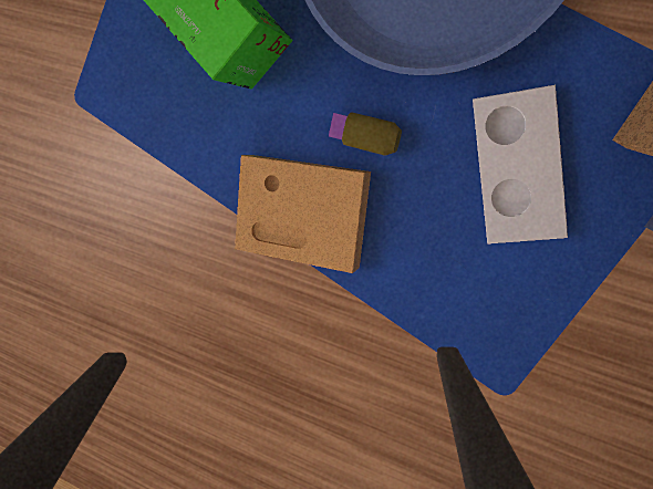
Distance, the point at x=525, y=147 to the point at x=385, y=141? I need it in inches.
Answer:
3.4 inches
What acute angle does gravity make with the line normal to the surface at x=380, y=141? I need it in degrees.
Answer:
3°
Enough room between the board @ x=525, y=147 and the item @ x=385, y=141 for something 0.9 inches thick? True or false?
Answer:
true
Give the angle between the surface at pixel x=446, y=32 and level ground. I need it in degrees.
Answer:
0°
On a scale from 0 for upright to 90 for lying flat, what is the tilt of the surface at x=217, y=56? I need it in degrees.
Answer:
90°
